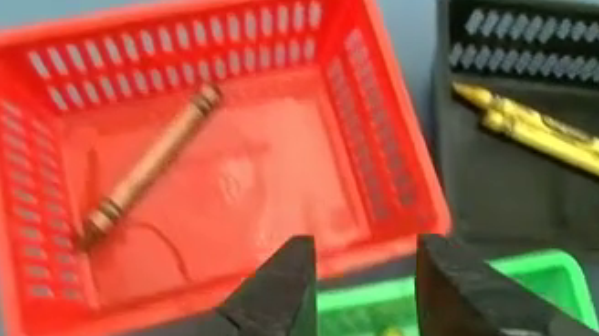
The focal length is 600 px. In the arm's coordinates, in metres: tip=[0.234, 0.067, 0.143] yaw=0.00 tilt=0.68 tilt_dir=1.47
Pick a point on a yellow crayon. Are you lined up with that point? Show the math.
Yellow crayon: at (499, 123)
Spot straight below the gripper: (304, 317)
Error right in the picture ≈ 0.091 m
Error up in the picture ≈ 0.090 m
Picture right, in the arm's axes = (cos(yaw), sin(yaw)) = (cos(0.00), sin(0.00)) = (1.000, 0.000)
Picture up, in the arm's axes = (-sin(yaw), cos(yaw)) = (0.000, 1.000)
Move = error right × picture right + error up × picture up = 0.091 × (1.000, 0.000) + 0.090 × (0.000, 1.000) = (0.091, 0.090) m
New position = tip + move = (0.234, 0.067) + (0.091, 0.090) = (0.325, 0.157) m
Distance to move = √(0.091² + 0.090²) = 0.128 m
Lined up (within 0.02 m)? 0.128 ≥ 0.02, so no
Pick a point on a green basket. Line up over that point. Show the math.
Green basket: at (360, 311)
Spot straight below the gripper: (304, 317)
Error right in the picture ≈ 0.017 m
Error up in the picture ≈ 0.000 m
Picture right, in the arm's axes = (cos(yaw), sin(yaw)) = (cos(0.00), sin(0.00)) = (1.000, 0.000)
Picture up, in the arm's axes = (-sin(yaw), cos(yaw)) = (0.000, 1.000)
Move = error right × picture right + error up × picture up = 0.017 × (1.000, 0.000) + 0.000 × (0.000, 1.000) = (0.017, 0.000) m
New position = tip + move = (0.234, 0.067) + (0.017, 0.000) = (0.251, 0.067) m
Distance to move = √(0.017² + 0.000²) = 0.017 m
Lined up to begin with (within 0.02 m)? 0.017 < 0.02, so yes
